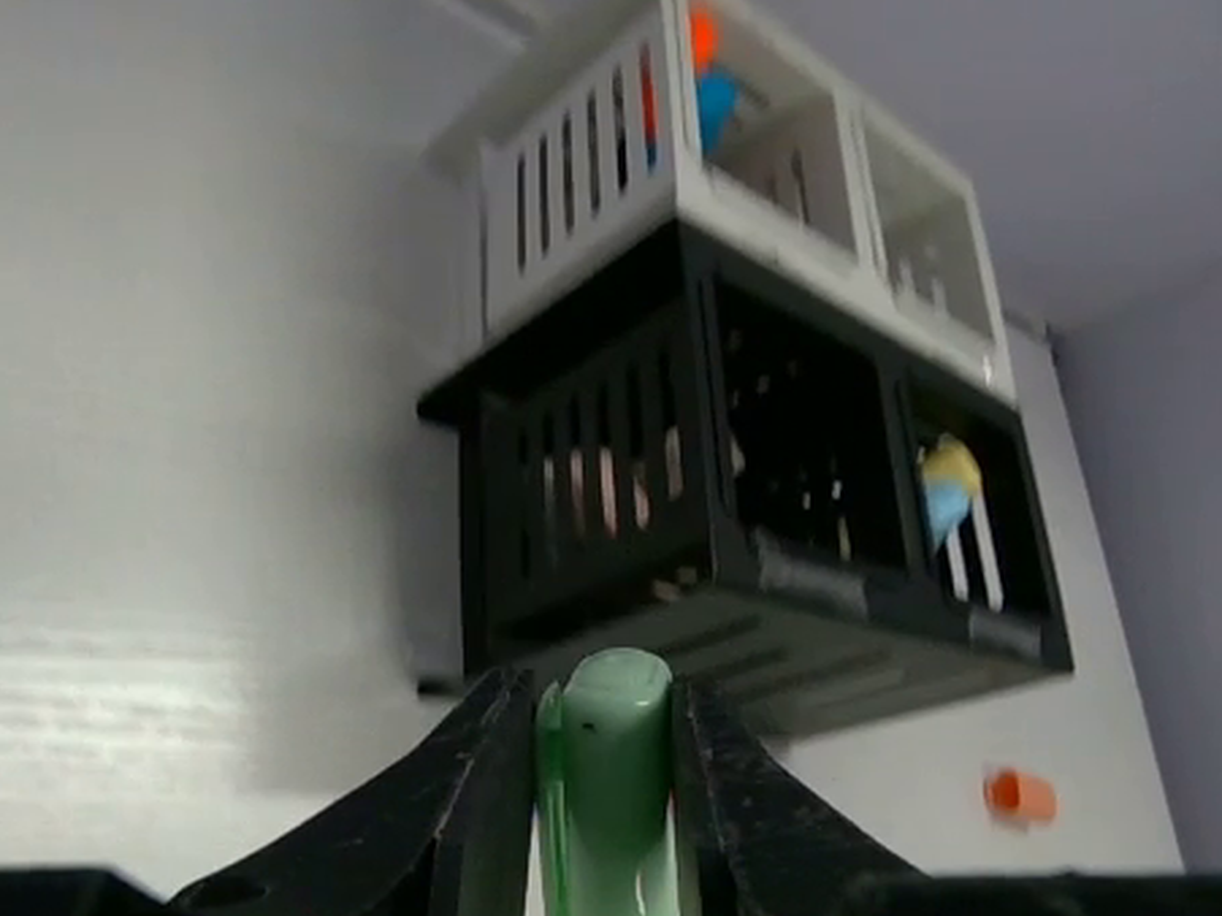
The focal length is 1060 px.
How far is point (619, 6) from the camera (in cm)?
33.6
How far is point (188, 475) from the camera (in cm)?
29.9
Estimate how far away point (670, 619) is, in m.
0.271
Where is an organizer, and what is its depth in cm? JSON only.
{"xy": [573, 155], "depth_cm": 34.6}
